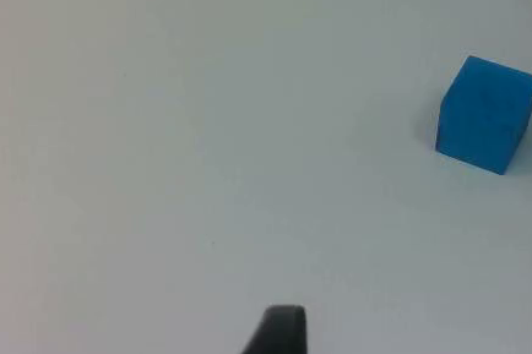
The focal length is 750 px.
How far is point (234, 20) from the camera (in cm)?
60.8
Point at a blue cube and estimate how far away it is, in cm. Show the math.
Pixel: (489, 99)
Edges: (468, 162), (501, 64)
Span in the image = √((501 − 468)² + (162 − 64)²) = 103 px
Physical span ≈ 6.7 cm
Distance = focal length × physical span / span in the image = 750 × 6.7 / 103 = 48.8 cm
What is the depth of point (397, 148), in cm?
51.3
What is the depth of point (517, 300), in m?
0.435
